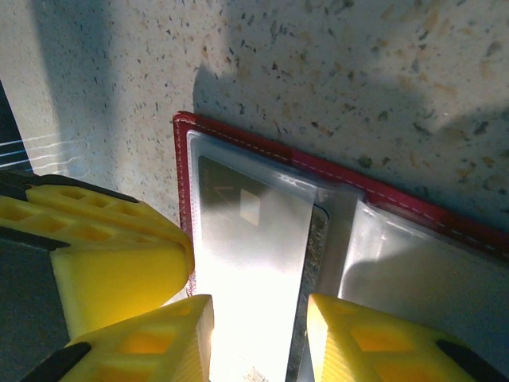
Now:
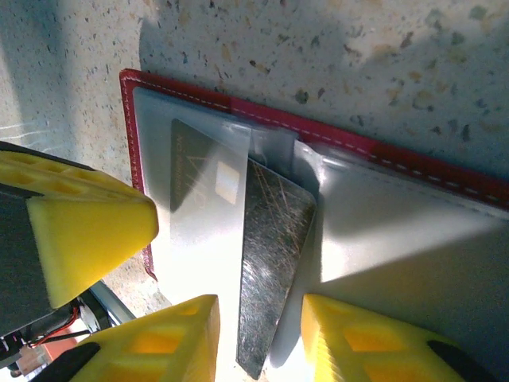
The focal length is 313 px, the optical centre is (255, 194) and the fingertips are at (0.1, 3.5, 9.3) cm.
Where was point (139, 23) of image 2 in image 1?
[195, 72]
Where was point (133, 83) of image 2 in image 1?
[187, 126]
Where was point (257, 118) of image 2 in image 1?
[319, 172]
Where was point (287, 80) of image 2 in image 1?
[350, 145]
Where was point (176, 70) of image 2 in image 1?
[231, 118]
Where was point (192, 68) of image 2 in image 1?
[249, 119]
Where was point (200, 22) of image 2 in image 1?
[260, 80]
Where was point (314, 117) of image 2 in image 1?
[380, 179]
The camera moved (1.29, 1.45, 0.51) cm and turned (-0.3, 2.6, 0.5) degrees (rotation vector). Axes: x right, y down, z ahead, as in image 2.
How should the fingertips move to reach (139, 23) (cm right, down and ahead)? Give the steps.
Match in image 1: (195, 72)
Lens distortion: small
With the camera's turn undone = (195, 72) rotated by (0.3, -2.6, -0.5) degrees = (179, 69)
Parallax in y = 69 - 23 = 46 px
Pixels from centre = 69 - 194 = -125 px
Depth = (focal length · move down - pixels from centre · move ahead) / parallax = (313 · 1.45 - (-125) · 0.51) / 46 = (453.85 - (-63.75)) / 46 = 517.6 / 46 = 11.3 cm
Right of the camera ≈ -4.3 cm
Down from the camera ≈ -6.3 cm
Offset = (right, down, depth) - fingertips = (-4.3, -6.3, 11.3) - (0.1, 3.5, 9.3) = (-4.4, -9.8, 2.0) cm
Between the fingers? no
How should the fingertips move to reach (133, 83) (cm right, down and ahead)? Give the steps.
Match in image 1: (187, 126)
Lens distortion: small
With the camera's turn undone = (187, 126) rotated by (0.3, -2.6, -0.5) degrees = (171, 124)
Parallax in y = 124 - 83 = 41 px
Pixels from centre = 124 - 194 = -70 px
Depth = (focal length · move down - pixels from centre · move ahead) / parallax = (313 · 1.45 - (-70) · 0.51) / 41 = (453.85 - (-35.7)) / 41 = 489.55 / 41 = 11.9 cm
Right of the camera = (x - centre x) · depth / focal length = (133 - 255) · 11.9 / 313 = -4.6 cm
Down from the camera = (y - centre y) · depth / focal length = (83 - 194) · 11.9 / 313 = -4.2 cm
Offset = (right, down, depth) - fingertips = (-4.6, -4.2, 11.9) - (0.1, 3.5, 9.3) = (-4.7, -7.7, 2.6) cm
Between the fingers? no
